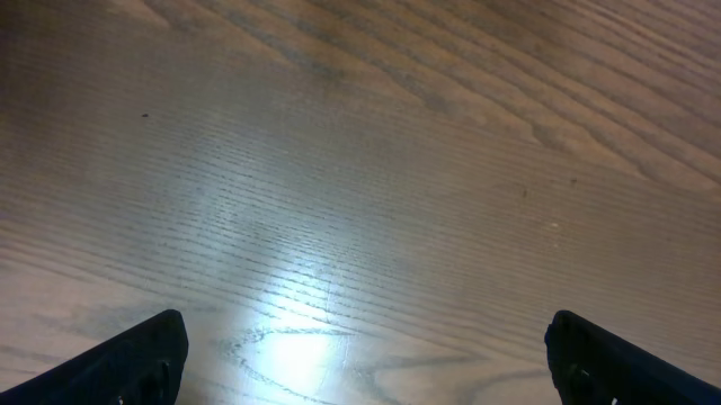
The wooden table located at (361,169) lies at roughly 25.2 cm from the camera.
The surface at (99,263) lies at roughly 25.5 cm from the camera.
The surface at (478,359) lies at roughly 31.2 cm from the camera.
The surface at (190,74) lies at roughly 22.4 cm from the camera.
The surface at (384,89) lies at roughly 23.8 cm from the camera.
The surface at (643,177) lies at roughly 27.4 cm from the camera.
